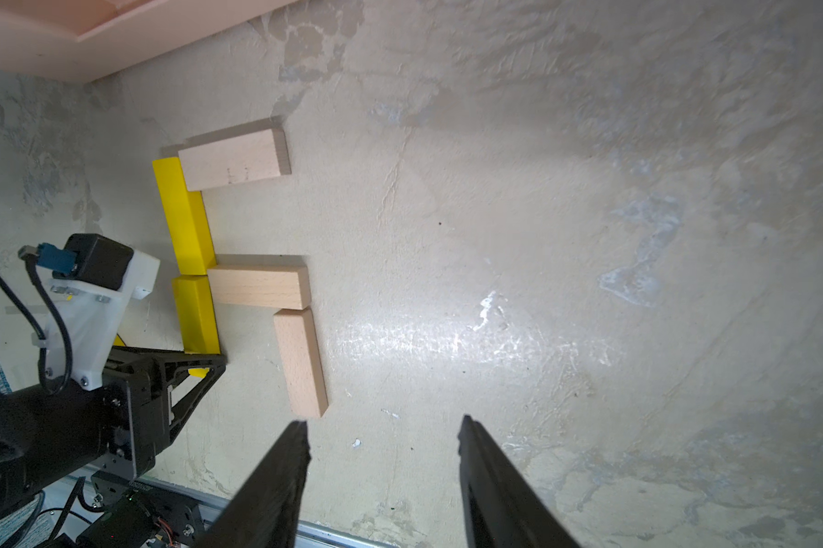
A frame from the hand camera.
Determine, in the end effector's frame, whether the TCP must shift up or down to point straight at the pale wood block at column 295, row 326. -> It's down in the gripper's frame.
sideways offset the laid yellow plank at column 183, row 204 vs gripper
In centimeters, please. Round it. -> About 17 cm left, I think.
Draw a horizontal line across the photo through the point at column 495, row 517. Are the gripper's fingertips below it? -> No.
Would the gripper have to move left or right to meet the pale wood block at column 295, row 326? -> Left, that's it.
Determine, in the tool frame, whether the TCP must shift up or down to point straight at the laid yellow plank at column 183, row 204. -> It's up.
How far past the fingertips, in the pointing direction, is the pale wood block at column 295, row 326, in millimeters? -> Approx. 140 mm.
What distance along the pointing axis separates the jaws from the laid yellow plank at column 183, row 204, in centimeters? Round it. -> Approximately 19 cm.
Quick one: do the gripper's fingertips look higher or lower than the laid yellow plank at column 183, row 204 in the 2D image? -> The gripper's fingertips are lower in the 2D image.
